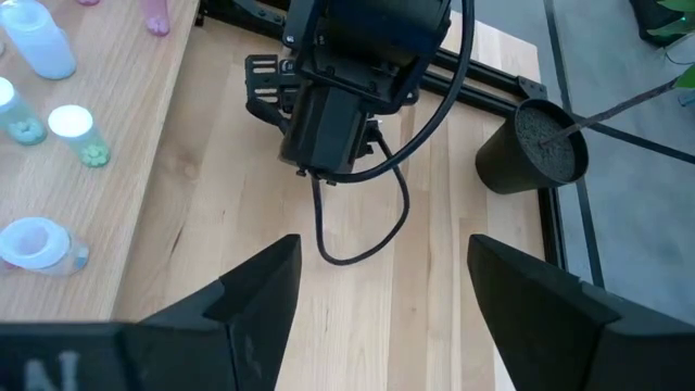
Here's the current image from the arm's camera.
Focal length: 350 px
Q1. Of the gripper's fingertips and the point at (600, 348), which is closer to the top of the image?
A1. the gripper's fingertips

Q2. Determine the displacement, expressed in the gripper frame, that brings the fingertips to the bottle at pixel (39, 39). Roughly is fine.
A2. 265 millimetres left, then 76 millimetres up, then 209 millimetres forward

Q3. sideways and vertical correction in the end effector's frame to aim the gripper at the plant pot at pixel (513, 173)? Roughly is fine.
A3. 203 millimetres right, then 79 millimetres down

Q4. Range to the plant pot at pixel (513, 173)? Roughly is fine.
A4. approximately 458 millimetres

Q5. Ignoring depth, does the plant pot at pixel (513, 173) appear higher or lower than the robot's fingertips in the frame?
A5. higher

